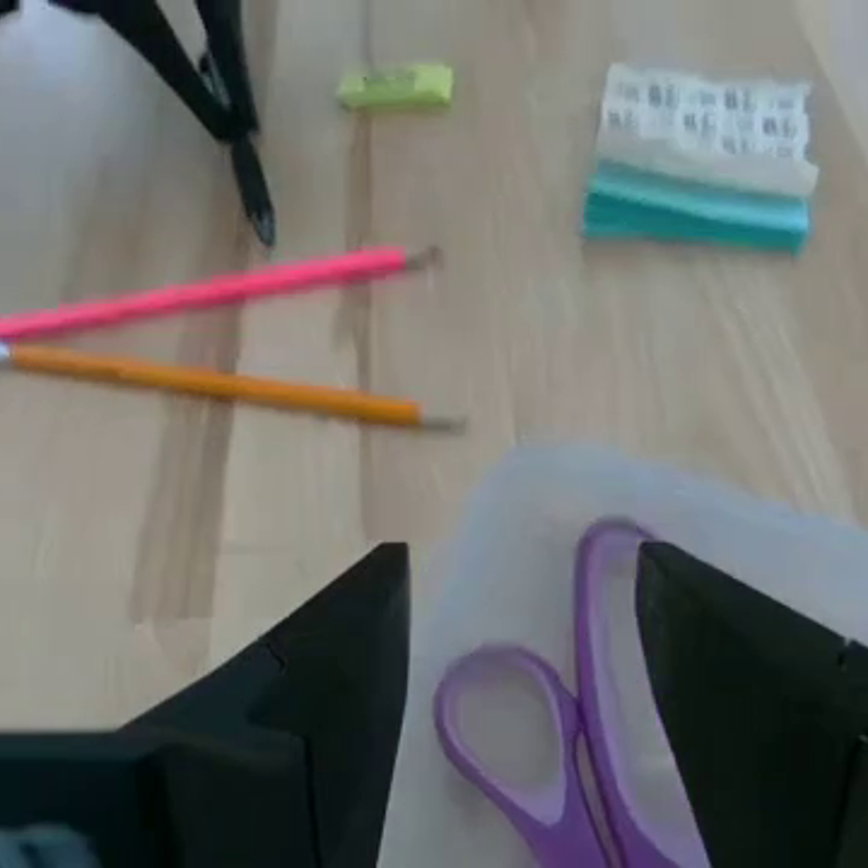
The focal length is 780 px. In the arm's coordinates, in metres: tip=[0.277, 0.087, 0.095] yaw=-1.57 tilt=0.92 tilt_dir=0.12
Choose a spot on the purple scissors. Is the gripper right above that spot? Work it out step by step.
Purple scissors: at (582, 700)
Spot straight below the gripper: (554, 721)
Error right in the picture ≈ 0.008 m
Error up in the picture ≈ 0.005 m
Picture right, in the arm's axes = (cos(yaw), sin(yaw)) = (cos(-1.57), sin(-1.57)) = (0.001, -1.000)
Picture up, in the arm's axes = (-sin(yaw), cos(yaw)) = (1.000, 0.001)
Move = error right × picture right + error up × picture up = 0.008 × (0.001, -1.000) + 0.005 × (1.000, 0.001) = (0.005, -0.008) m
Goal = tip + move = (0.277, 0.087) + (0.005, -0.008) = (0.282, 0.079) m
Length of the move = √(0.005² + (-0.008)²) = 0.009 m
Lined up (within 0.02 m)? 0.009 < 0.02, so yes
